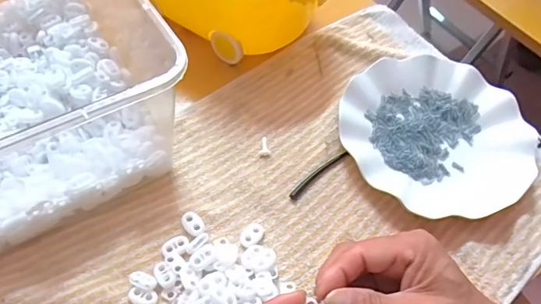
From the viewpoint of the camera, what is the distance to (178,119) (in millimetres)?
430

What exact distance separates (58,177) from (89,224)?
0.157ft

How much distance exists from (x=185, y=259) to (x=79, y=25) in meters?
0.258

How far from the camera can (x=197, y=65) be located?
0.503m

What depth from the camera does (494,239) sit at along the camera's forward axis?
14.80 inches

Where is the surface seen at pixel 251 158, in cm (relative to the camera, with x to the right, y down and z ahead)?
(-1.8, 0.6, 41.1)

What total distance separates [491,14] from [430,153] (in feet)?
0.921

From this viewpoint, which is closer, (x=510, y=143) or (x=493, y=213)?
(x=493, y=213)

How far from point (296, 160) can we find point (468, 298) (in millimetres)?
193

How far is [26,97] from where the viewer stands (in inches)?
15.78

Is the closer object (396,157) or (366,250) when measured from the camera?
(366,250)

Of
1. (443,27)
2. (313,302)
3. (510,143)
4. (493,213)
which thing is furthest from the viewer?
(443,27)

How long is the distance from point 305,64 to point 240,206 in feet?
0.609

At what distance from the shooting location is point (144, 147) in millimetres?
361

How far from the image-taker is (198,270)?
1.115ft

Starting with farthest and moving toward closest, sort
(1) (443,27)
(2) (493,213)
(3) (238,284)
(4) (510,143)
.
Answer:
(1) (443,27) > (4) (510,143) > (2) (493,213) > (3) (238,284)

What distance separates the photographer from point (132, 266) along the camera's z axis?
35.0cm

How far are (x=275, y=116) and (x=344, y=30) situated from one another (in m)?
0.151

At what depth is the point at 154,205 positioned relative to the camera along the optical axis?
0.383m

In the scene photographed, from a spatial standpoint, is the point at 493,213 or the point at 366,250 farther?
the point at 493,213

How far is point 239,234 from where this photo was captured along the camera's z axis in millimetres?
367

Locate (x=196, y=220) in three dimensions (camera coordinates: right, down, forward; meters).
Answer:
(-0.063, 0.058, 0.368)

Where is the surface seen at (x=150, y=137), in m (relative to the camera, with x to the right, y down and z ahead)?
(-0.102, -0.012, 0.371)
